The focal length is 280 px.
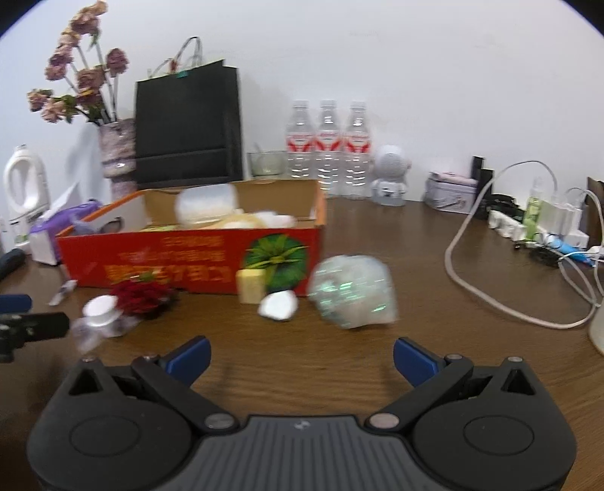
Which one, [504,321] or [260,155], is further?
[260,155]

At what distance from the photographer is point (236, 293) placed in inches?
10.61

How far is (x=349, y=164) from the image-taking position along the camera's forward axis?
22.82 inches

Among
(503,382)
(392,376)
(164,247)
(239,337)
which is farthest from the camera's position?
(164,247)

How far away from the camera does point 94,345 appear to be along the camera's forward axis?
195 mm

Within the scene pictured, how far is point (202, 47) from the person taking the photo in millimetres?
507

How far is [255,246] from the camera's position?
0.241 meters

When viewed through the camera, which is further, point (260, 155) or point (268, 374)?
point (260, 155)

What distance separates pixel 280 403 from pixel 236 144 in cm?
58.2

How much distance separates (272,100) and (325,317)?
0.559 metres

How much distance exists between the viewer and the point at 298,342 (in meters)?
0.215

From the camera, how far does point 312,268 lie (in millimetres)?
250

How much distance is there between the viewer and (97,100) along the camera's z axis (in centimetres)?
43.9

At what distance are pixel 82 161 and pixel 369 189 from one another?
932 mm

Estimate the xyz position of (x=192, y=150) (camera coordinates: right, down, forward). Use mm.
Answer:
(-241, -263, 538)

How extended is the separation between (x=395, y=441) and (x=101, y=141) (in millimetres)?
818

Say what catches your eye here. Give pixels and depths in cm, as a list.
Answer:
- yellow block [249,284]: 24.9 cm
- red flower [141,297]: 22.0 cm
- power strip [506,225]: 43.4 cm
- red cardboard box [188,260]: 25.2 cm
- shiny crumpled bag [353,297]: 20.5 cm
- white-capped jar [100,308]: 21.9 cm

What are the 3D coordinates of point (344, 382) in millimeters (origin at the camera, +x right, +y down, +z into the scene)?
(28, 75, 180)
